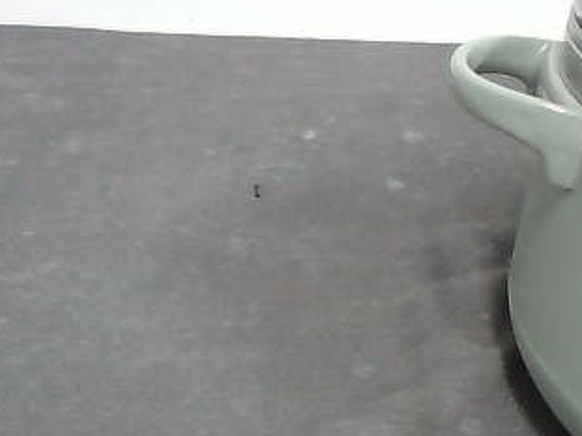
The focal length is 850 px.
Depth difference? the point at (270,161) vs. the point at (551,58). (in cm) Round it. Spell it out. Twenty-three centimetres
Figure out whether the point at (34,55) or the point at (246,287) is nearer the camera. The point at (246,287)
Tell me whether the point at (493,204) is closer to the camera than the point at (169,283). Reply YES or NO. NO
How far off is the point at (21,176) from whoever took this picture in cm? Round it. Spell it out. Forty-nine centimetres
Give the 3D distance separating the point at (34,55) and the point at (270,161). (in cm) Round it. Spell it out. Twenty-six centimetres
